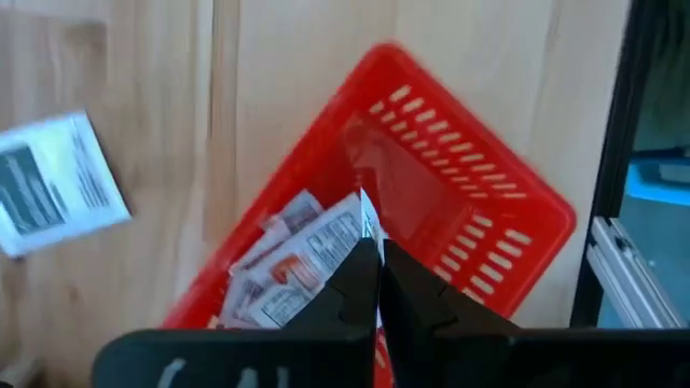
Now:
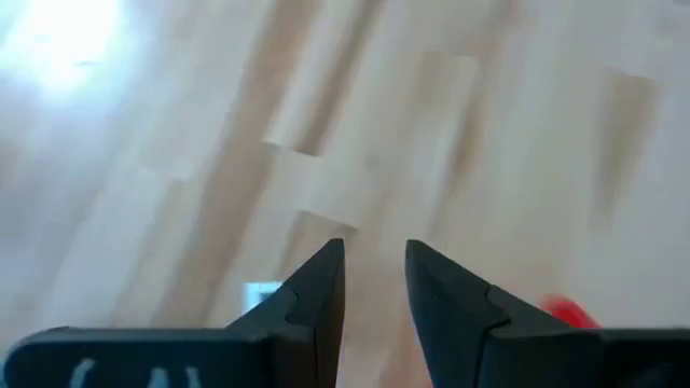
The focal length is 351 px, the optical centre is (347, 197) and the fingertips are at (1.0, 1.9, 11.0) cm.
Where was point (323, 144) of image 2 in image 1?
out of view
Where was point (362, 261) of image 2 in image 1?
[124, 74]
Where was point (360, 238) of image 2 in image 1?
[110, 36]
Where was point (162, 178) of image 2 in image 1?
out of view
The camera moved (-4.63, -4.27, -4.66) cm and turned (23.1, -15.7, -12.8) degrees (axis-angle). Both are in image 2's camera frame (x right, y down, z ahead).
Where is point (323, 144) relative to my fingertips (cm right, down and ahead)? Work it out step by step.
In image 1: out of view, so can't triangulate
Depth by eye ≈ 26.0 cm
Right of the camera = (x - centre x) × depth / focal length = (323 - 347) × 26.0 / 351 = -1.8 cm
Down from the camera = (y - centre y) × depth / focal length = (144 - 197) × 26.0 / 351 = -3.9 cm
From the fingertips = (right, down, depth) - fingertips = (-1.8, -3.9, 26.0) - (1.0, 1.9, 11.0) = (-2.8, -5.8, 15.0) cm
Would closing now pinch that exact spot? no
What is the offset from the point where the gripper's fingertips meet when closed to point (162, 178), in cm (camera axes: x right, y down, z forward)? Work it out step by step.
In image 1: out of view, so can't triangulate
Depth by eye ≈ 26.2 cm
Right of the camera ≈ -14.0 cm
Down from the camera ≈ -1.4 cm
From the fingertips = (right, down, depth) - fingertips = (-14.0, -1.4, 26.2) - (1.0, 1.9, 11.0) = (-15.0, -3.3, 15.2) cm
Would closing now pinch that exact spot? no
